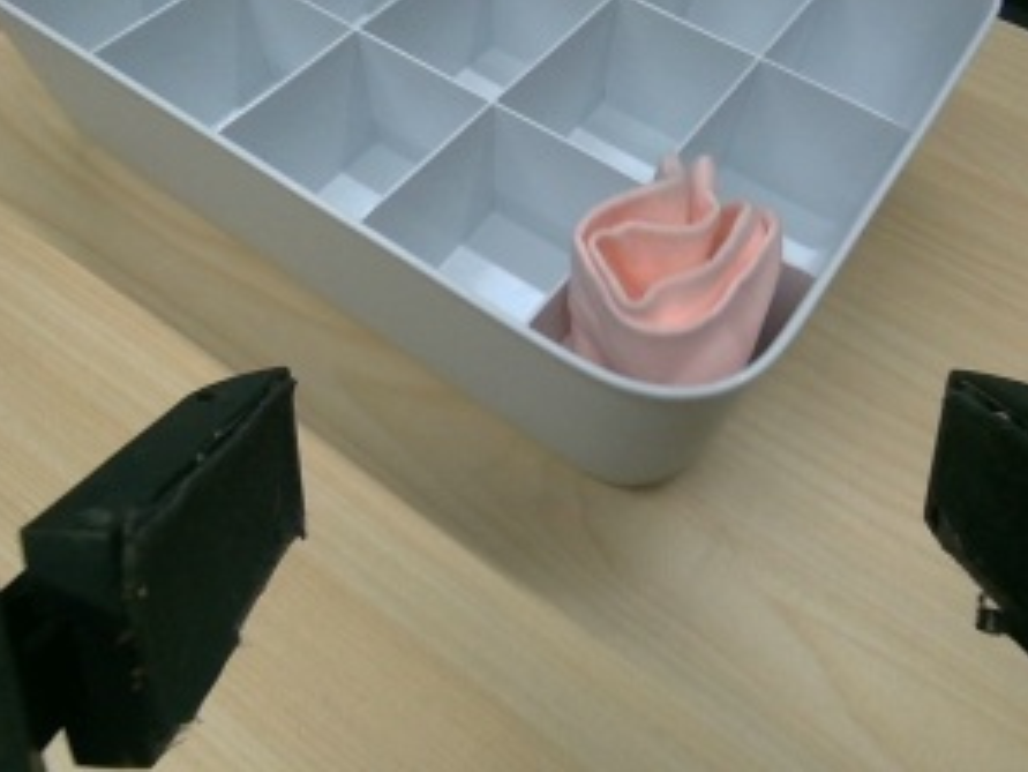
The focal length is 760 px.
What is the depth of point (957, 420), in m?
0.087
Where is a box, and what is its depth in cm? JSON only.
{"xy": [389, 313], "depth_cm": 23.4}
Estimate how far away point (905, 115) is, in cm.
30.6
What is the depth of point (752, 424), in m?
0.260
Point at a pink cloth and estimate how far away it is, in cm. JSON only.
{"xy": [673, 289], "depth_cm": 18.7}
